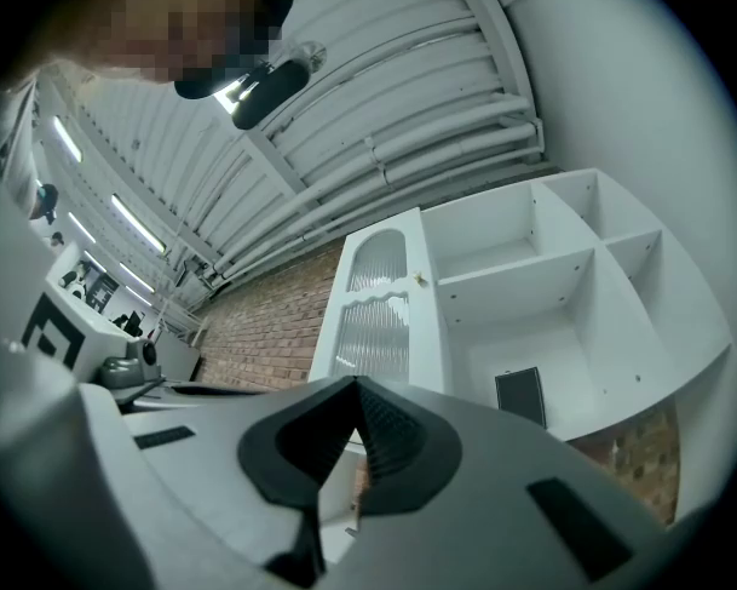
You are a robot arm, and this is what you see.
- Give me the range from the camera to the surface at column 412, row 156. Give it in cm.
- 95.1 cm, roughly.
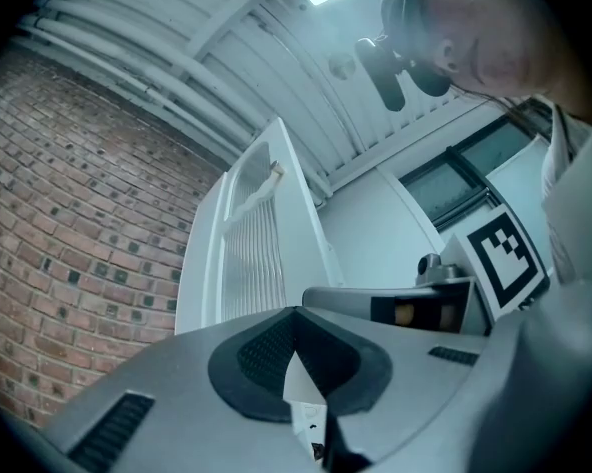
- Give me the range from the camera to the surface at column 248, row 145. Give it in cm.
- 97.9 cm, roughly.
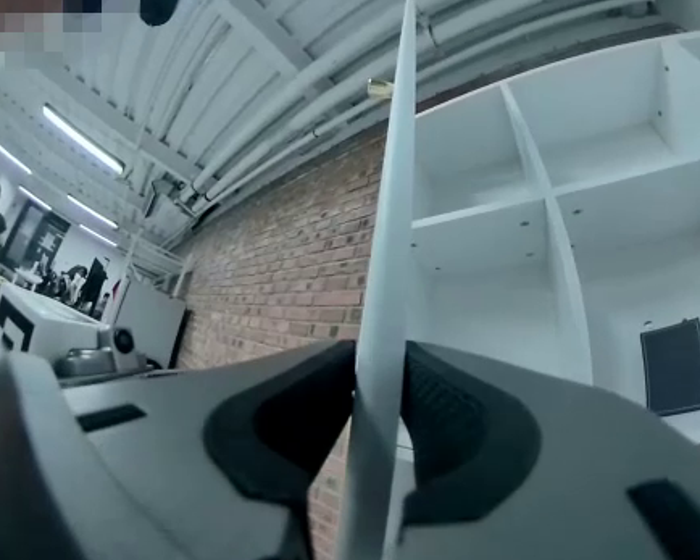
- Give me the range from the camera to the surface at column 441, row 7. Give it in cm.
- 53.2 cm, roughly.
